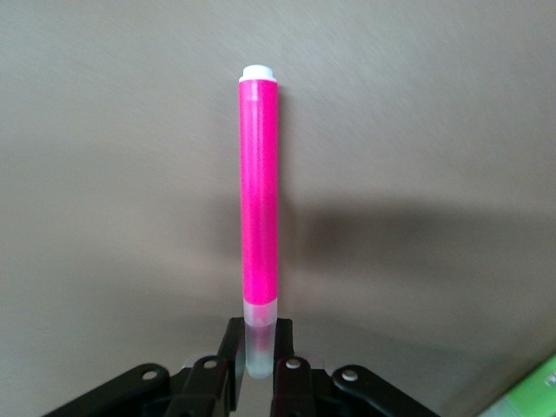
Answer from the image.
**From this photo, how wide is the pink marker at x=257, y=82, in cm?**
1.4 cm

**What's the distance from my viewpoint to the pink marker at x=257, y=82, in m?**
0.122 m

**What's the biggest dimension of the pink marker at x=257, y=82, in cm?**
12.7 cm

